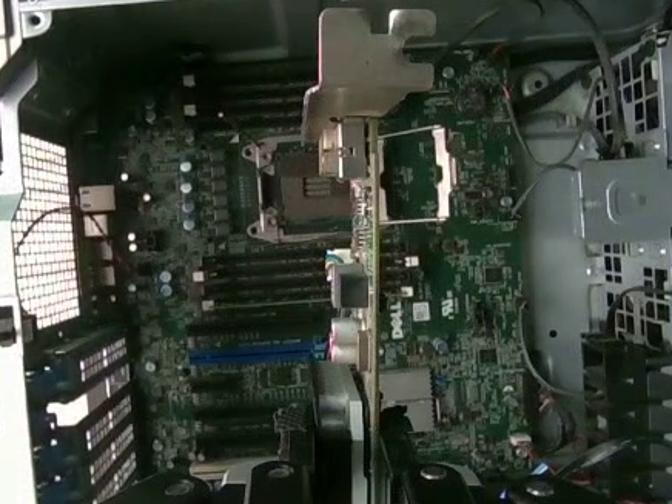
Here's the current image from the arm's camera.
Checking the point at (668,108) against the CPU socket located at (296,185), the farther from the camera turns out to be the CPU socket located at (296,185).
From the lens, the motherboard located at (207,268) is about 42.0 cm away.
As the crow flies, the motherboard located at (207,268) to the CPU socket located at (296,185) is 8.6 cm.
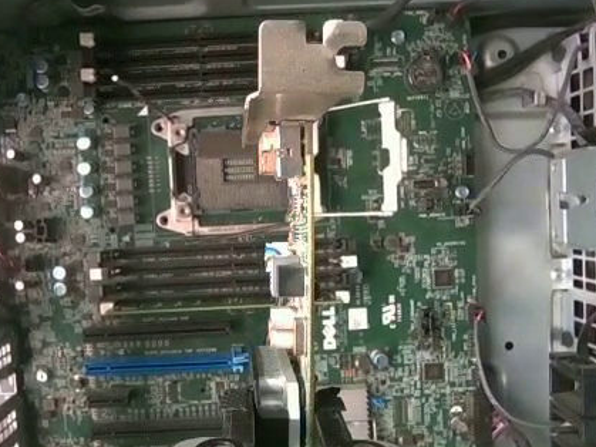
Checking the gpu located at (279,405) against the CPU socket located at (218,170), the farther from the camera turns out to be the CPU socket.
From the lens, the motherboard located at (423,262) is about 34.9 cm away.
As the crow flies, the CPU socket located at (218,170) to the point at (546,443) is 26.3 cm.
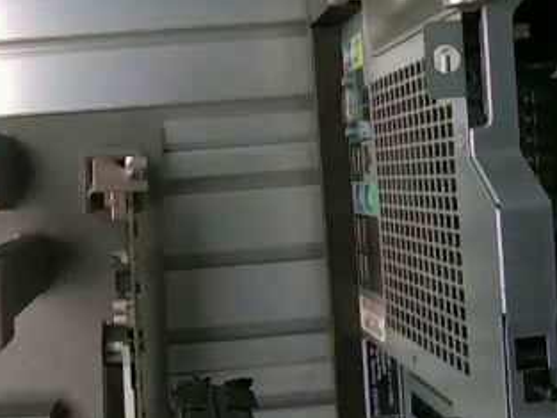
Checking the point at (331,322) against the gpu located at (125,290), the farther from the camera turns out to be the point at (331,322).
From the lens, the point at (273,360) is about 37.6 cm away.
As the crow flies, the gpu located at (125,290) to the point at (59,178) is 9.4 cm.
